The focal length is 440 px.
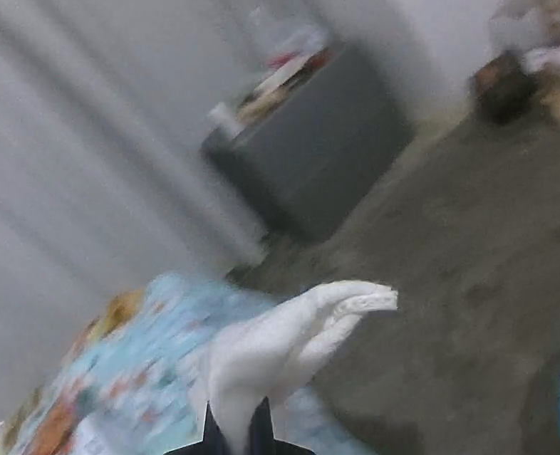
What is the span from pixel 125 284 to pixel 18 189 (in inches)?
16.88

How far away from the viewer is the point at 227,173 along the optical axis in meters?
1.256

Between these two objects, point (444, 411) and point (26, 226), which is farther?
point (26, 226)

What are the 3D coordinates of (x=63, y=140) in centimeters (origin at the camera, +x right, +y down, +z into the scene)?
(-58.8, -26.4, 109.6)

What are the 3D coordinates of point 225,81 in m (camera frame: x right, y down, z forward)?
(-0.167, -0.484, 1.371)

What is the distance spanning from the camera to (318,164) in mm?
1159

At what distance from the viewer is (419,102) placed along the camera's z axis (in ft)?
4.474

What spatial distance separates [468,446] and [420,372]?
0.586 ft

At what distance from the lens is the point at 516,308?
2.351ft

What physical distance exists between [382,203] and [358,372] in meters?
0.541

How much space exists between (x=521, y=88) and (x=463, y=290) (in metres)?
0.673

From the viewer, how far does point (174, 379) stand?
0.373 m

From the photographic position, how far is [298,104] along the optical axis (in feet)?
3.622

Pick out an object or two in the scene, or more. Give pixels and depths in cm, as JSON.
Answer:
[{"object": "crumpled white tissue", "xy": [289, 338], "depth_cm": 11.0}]

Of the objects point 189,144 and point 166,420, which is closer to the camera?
point 166,420

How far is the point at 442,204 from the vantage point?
3.469 feet

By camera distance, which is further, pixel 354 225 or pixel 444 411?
pixel 354 225

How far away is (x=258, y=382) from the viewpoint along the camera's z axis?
105 mm
